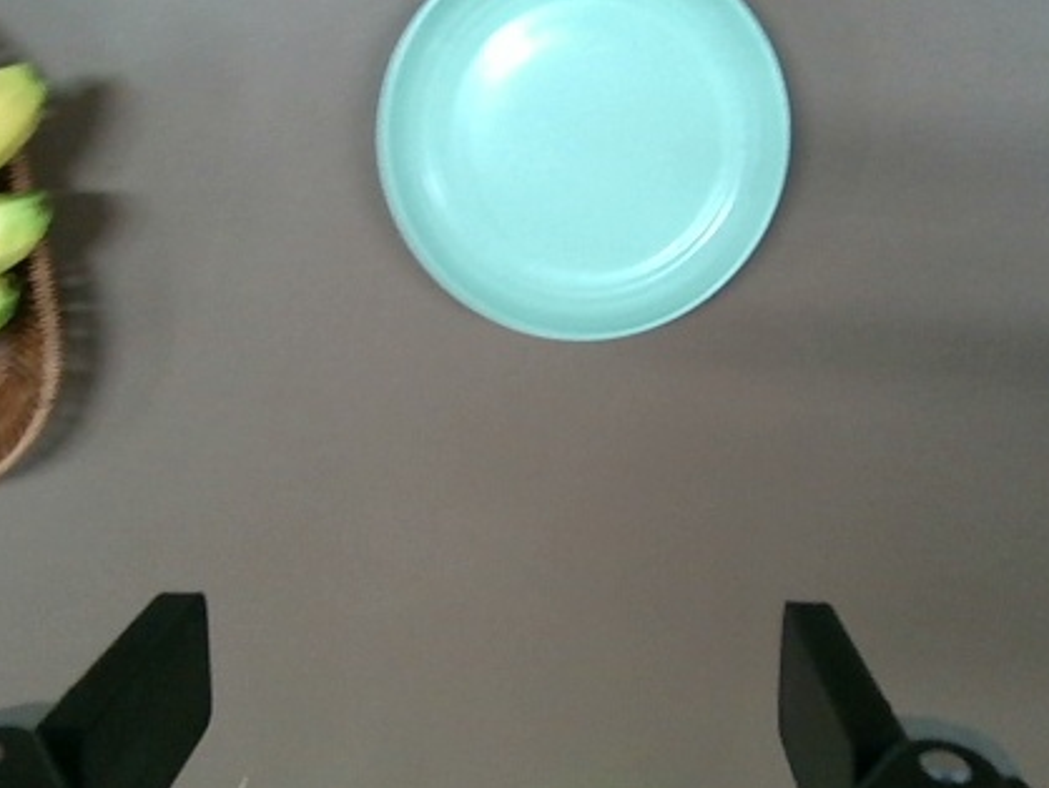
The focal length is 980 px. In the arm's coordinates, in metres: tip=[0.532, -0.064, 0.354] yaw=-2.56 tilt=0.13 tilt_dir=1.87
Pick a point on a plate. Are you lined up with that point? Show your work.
Plate: pixel (585, 104)
Where the gripper would land: (562, 264)
Error right in the image ~ 0.013 m
Error up in the image ~ 0.082 m
Image right, in the arm's axes = (cos(yaw), sin(yaw)) = (cos(-2.56), sin(-2.56)) = (-0.836, -0.549)
Image up, in the arm's axes = (-sin(yaw), cos(yaw)) = (0.549, -0.836)
Move = error right * image right + error up * image up = 0.013 * (-0.836, -0.549) + 0.082 * (0.549, -0.836) = (0.034, -0.076) m
New position = tip + move = (0.532, -0.064) + (0.034, -0.076) = (0.566, -0.140) m
Distance to move = sqrt(0.034**2 + (-0.076)**2) = 0.083 m
Lined up (within 0.02 m)? 0.083 >= 0.02, so no
